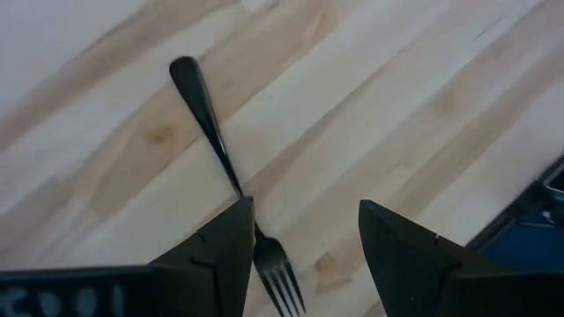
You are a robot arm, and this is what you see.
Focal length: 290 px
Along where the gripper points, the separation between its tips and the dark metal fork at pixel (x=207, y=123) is 0.097m.
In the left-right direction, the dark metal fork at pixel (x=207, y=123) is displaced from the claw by 0.063m to the left.
